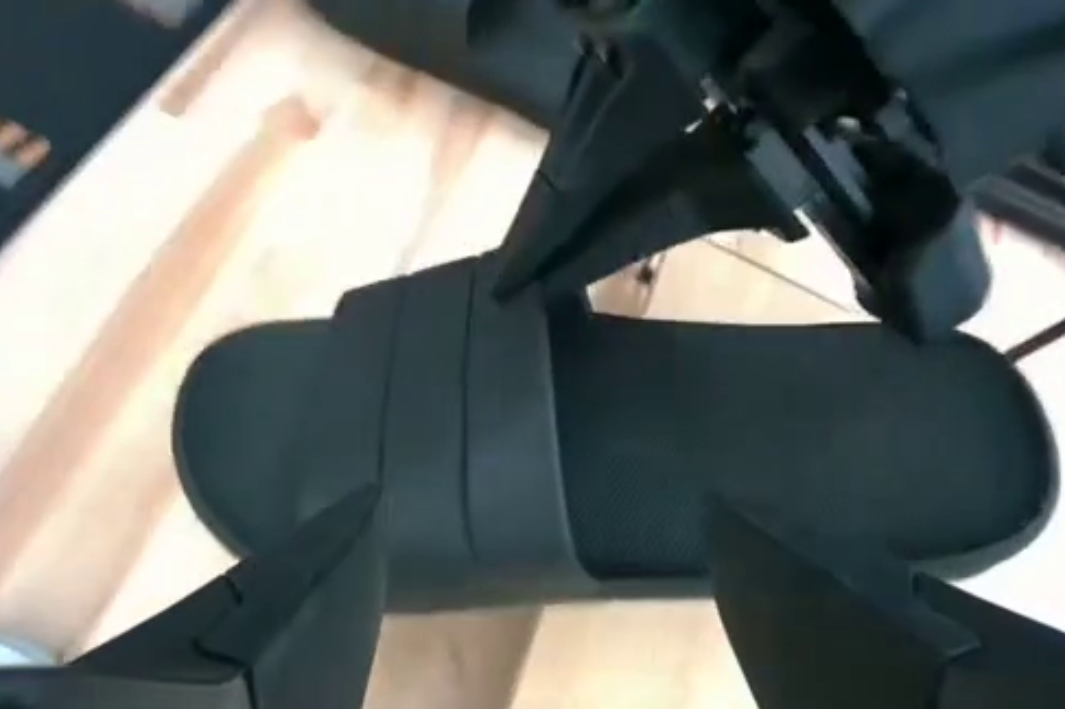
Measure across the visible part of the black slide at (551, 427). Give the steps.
Actual span ≈ 26.4 cm
Opposite edges: (175, 449), (1036, 400)
Span in pixels = √((1036 - 175)² + (449 - 400)²) = 862 px
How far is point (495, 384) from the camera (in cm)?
19.4
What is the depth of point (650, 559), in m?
0.20
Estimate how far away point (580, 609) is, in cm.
29.7
